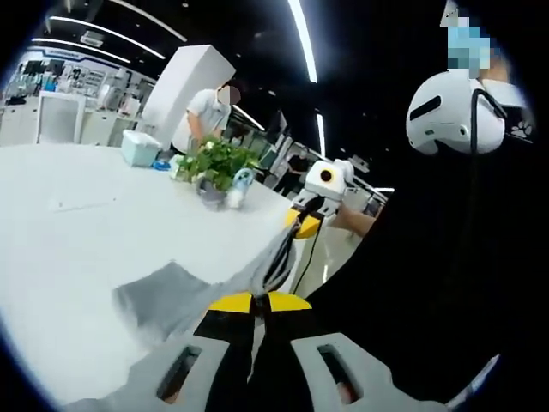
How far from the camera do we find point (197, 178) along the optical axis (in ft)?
2.740

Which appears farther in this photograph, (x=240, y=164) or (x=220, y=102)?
(x=220, y=102)

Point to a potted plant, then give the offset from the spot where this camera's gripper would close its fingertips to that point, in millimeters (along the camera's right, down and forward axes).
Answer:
(212, 163), offset (-254, -263, 690)

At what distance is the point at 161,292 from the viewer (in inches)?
11.07

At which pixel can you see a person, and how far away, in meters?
(199, 116), 1.381 meters

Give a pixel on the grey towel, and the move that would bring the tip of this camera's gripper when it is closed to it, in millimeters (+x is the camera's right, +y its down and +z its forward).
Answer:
[167, 296], offset (-187, 117, 157)

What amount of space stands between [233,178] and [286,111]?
4317mm

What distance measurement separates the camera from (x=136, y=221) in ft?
1.369

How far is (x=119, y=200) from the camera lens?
44.0 cm

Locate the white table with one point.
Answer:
(77, 232)

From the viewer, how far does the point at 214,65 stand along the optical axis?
103.47 inches

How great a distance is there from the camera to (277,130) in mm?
2036

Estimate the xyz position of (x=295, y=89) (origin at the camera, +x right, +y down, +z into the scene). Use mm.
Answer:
(598, -2467, 3160)

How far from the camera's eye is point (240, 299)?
0.318 ft

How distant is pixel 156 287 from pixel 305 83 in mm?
3672

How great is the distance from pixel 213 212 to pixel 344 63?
2.658 meters

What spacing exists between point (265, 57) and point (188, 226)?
3342 mm

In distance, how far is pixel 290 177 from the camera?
4500mm

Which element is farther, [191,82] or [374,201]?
[374,201]

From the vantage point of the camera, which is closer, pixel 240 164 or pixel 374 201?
pixel 240 164

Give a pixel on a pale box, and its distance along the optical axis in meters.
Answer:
[139, 148], 0.677 meters

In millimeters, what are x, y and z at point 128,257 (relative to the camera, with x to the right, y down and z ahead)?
(-303, 106, 303)
